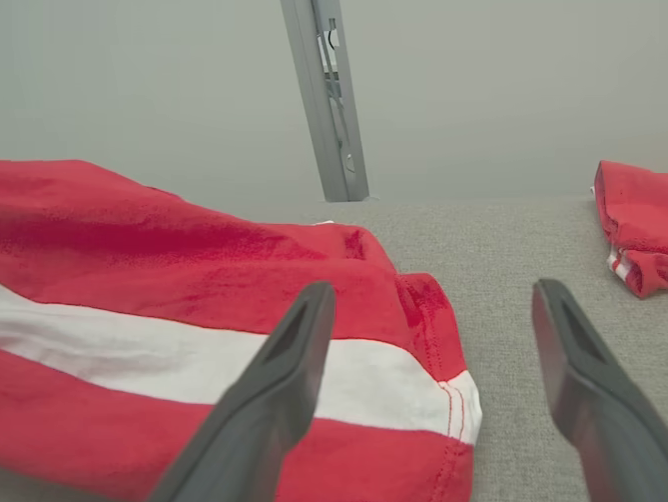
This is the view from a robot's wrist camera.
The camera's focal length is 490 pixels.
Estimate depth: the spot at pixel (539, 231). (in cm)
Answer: 35.7 centimetres
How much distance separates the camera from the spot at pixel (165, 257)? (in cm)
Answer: 26.5 centimetres
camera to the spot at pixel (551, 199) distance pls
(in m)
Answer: 0.415 metres
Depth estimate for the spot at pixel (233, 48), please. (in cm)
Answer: 71.4 centimetres
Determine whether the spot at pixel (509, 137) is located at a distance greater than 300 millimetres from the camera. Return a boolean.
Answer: true
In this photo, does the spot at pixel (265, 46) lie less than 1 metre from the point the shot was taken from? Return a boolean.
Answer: true
